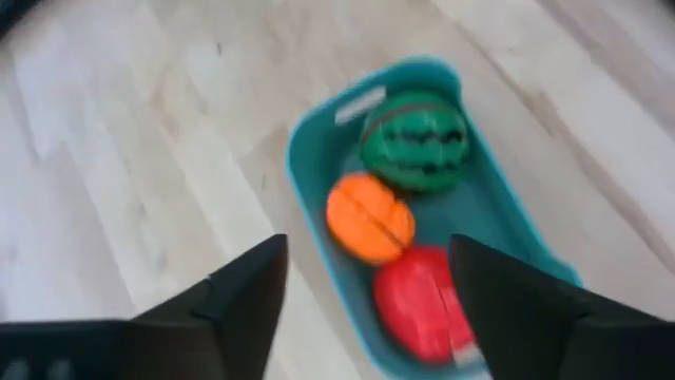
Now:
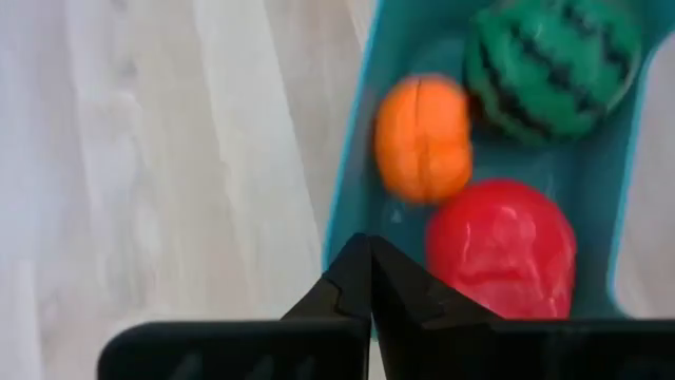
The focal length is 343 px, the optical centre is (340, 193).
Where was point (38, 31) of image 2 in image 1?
[95, 256]
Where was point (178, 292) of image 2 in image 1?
out of view
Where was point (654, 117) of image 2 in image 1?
[567, 205]
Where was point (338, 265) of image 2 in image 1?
on the gripper
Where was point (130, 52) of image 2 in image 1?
[168, 255]
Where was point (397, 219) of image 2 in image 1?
hidden
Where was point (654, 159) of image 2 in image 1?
[579, 237]
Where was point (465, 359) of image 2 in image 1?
on the gripper
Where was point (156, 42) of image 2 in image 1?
[185, 242]
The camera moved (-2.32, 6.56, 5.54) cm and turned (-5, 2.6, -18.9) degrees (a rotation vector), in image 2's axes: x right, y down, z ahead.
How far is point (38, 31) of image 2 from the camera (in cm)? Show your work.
Match in image 1: (95, 256)
Lens distortion: small
Corrected for the turn = (95, 256) rotated by (5, -2.6, 18.9) degrees = (69, 140)
Disparity in y = 140 - 31 = 109 px
Pixels from centre = 140 - 193 = -53 px
Depth = (focal length * move down - pixels from centre * move ahead) / disparity = (343 * 6.56 - (-53) * 5.54) / 109 = (2250.08 - (-293.62)) / 109 = 2543.7 / 109 = 23.3 cm
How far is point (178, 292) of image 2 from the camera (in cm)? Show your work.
Match in image 1: out of view, so can't triangulate
Depth by eye ~ 18.8 cm
